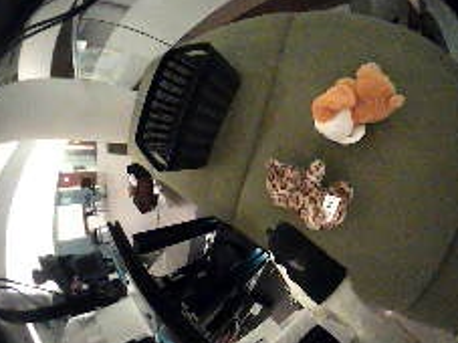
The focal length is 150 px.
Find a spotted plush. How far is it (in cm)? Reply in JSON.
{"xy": [293, 188], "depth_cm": 25.9}
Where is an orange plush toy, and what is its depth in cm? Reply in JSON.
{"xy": [366, 99], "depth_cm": 16.2}
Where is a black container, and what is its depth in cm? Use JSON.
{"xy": [182, 91], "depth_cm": 50.5}
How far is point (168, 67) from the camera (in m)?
0.405
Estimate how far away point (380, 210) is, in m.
0.233
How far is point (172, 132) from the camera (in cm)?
56.8
